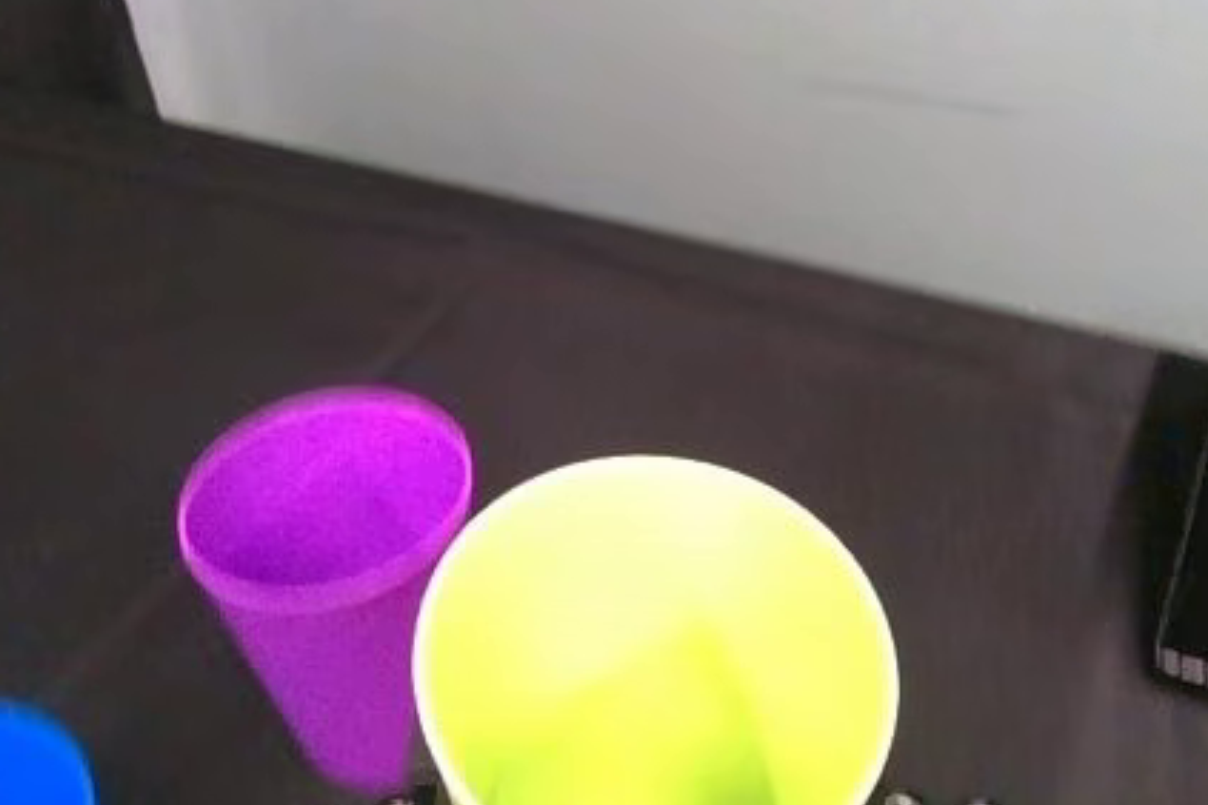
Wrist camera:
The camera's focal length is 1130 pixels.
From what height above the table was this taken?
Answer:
approximately 250 mm
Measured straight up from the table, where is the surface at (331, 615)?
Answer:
approximately 77 mm
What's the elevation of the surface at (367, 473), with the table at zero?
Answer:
approximately 62 mm
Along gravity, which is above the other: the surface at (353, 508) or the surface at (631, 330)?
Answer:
the surface at (353, 508)
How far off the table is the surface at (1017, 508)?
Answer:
approximately 0 mm
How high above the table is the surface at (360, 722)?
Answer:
approximately 33 mm
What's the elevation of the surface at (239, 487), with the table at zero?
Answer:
approximately 72 mm
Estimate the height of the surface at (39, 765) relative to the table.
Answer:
approximately 73 mm
